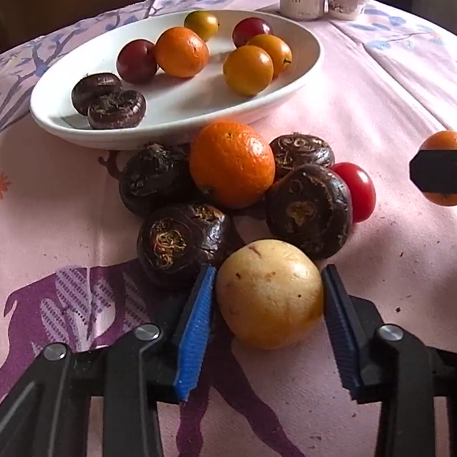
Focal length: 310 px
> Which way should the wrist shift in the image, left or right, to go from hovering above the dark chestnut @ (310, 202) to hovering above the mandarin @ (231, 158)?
left
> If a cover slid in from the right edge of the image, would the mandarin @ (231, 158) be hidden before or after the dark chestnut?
after
